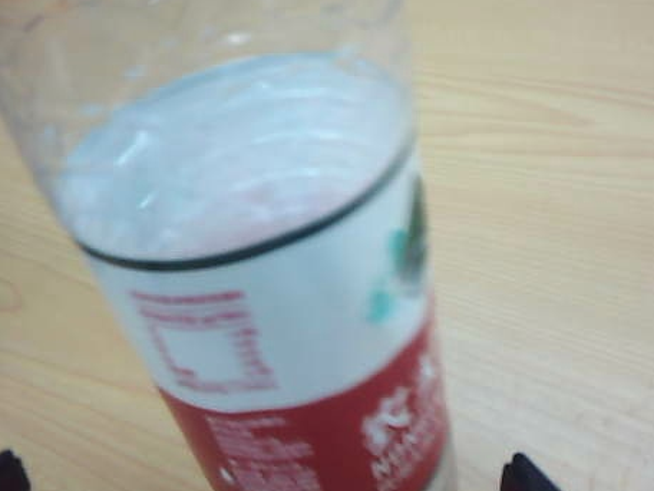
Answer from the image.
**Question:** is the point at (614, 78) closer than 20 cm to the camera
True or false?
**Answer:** false

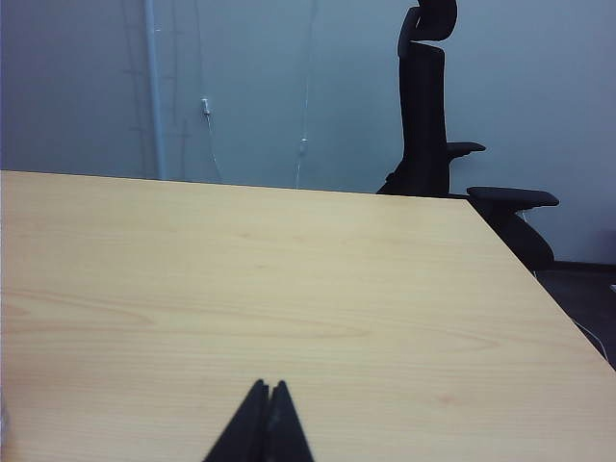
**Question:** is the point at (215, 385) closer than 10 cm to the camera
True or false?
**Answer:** false

